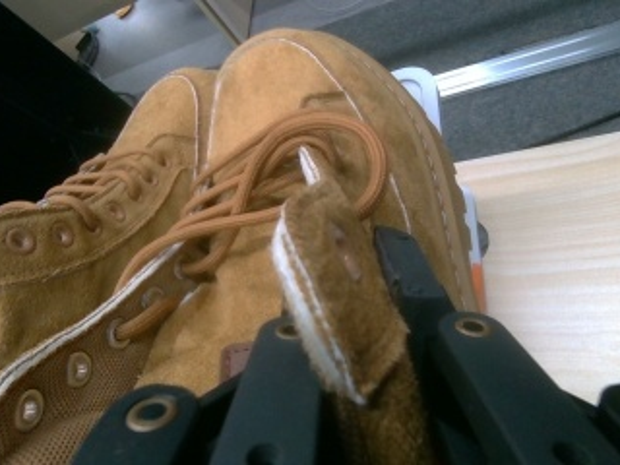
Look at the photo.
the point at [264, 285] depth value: 145 mm
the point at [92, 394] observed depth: 121 mm
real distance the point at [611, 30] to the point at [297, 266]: 1278 mm
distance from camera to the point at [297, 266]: 74 mm
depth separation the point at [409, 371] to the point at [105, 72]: 1937 mm
